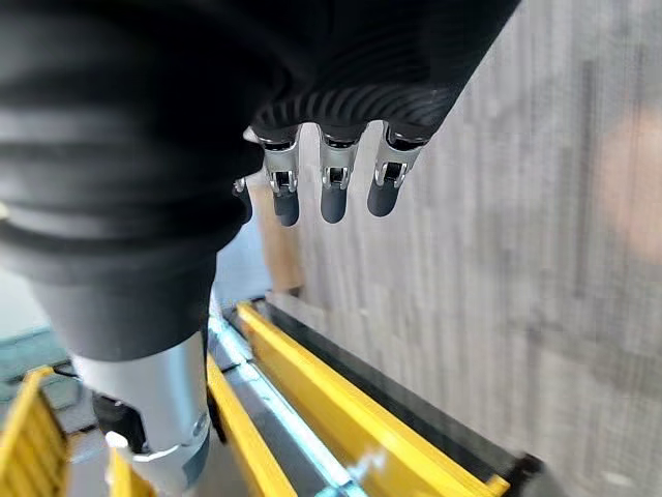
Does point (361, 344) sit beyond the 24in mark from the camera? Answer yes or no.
yes
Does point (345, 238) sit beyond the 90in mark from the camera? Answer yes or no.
no
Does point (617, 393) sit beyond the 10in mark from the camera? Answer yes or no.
yes
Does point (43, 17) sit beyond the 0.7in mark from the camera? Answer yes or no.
yes
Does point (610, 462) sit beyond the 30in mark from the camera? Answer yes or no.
no
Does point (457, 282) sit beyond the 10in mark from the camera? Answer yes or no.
yes
